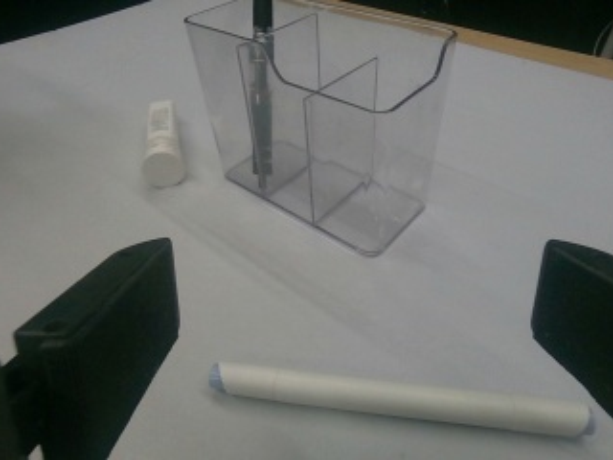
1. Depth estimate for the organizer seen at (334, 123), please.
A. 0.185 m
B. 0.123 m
A.
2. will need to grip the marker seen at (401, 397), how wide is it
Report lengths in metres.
0.012 m.
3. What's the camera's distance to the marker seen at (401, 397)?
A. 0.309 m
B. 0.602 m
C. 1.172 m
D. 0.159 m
D.
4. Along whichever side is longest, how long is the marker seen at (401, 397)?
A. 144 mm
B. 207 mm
A.
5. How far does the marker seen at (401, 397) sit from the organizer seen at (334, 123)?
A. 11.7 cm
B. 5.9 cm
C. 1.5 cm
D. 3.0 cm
A.
